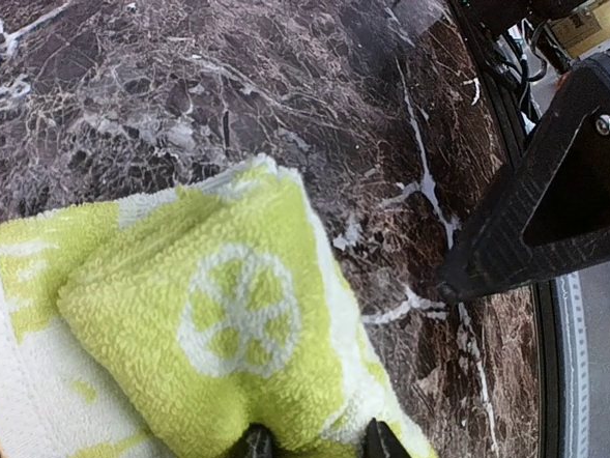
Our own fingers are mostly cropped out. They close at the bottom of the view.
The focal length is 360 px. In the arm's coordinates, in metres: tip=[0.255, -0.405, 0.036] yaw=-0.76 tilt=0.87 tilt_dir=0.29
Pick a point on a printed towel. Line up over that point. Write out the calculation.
Printed towel: at (234, 332)
Where the gripper would land: (317, 438)
Gap right in the picture ≈ -0.033 m
Gap up in the picture ≈ 0.028 m
Picture right, in the arm's axes = (cos(yaw), sin(yaw)) = (cos(-0.76), sin(-0.76)) = (0.725, -0.689)
Picture up, in the arm's axes = (-sin(yaw), cos(yaw)) = (0.689, 0.725)
Move = gap right * picture right + gap up * picture up = -0.033 * (0.725, -0.689) + 0.028 * (0.689, 0.725) = (-0.005, 0.043) m
New position = tip + move = (0.255, -0.405) + (-0.005, 0.043) = (0.250, -0.362) m
Length of the move = sqrt((-0.005)^2 + 0.043^2) = 0.043 m
Already lined up (within 0.02 m)? 0.043 >= 0.02, so no
